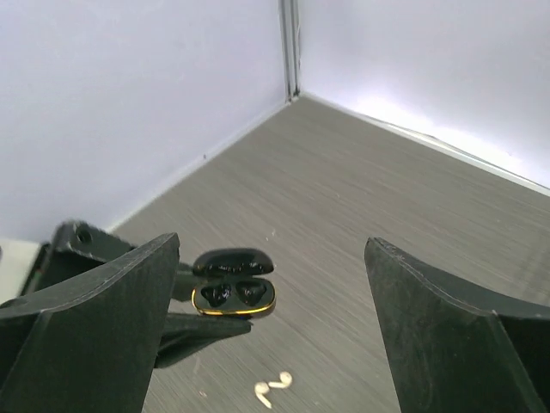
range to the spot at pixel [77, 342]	8 cm
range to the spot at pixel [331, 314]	49 cm
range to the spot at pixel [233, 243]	59 cm
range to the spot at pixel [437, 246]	55 cm
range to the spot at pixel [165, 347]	23 cm
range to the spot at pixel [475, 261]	52 cm
